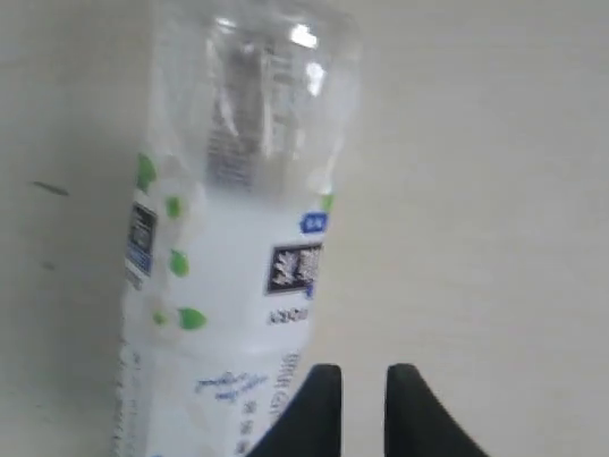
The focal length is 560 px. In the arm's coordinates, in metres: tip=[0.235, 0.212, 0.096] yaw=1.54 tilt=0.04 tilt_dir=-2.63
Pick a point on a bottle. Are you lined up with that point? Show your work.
Bottle: pixel (228, 282)
Where the gripper would land: (362, 242)
Gap right in the image ≈ -0.039 m
Gap up in the image ≈ 0.006 m (measured in the arm's xy plane; from this camera angle, the point appears below the landing spot)
Image right, in the arm's axes = (cos(yaw), sin(yaw)) = (cos(1.54), sin(1.54)) = (0.031, 1.000)
Image up, in the arm's axes = (-sin(yaw), cos(yaw)) = (-1.000, 0.031)
Move = gap right × image right + gap up × image up = -0.039 × (0.031, 1.000) + 0.006 × (-1.000, 0.031) = (-0.007, -0.039) m
Target = tip + move = (0.235, 0.212) + (-0.007, -0.039) = (0.228, 0.173) m
Distance to move = √((-0.007)² + (-0.039)²) = 0.040 m
Lined up (within 0.02 m)? 0.040 ≥ 0.02, so no
